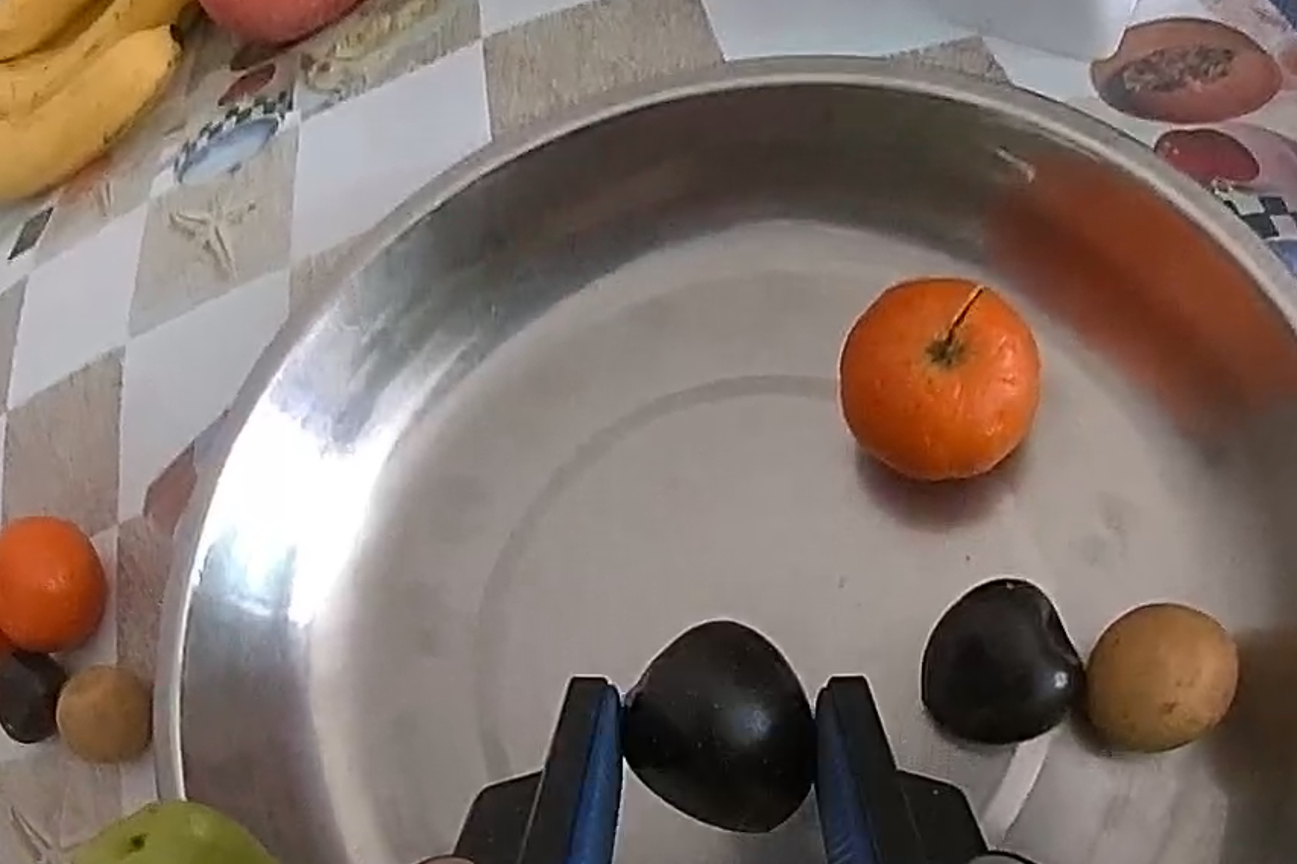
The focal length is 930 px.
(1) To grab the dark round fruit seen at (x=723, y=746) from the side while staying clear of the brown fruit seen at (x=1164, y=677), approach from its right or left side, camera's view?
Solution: Left
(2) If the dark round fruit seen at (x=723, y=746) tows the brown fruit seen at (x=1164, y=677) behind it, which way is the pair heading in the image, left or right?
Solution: Left
